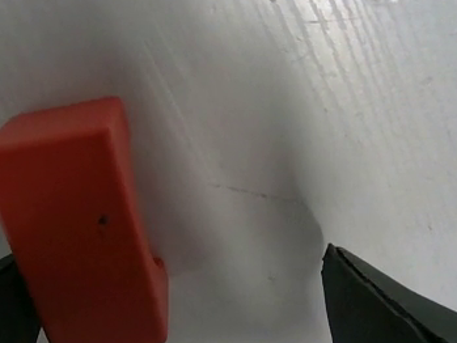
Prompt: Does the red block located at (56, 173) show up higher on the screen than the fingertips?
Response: yes

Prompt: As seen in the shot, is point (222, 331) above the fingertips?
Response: no

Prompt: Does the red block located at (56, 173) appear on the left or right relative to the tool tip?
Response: left

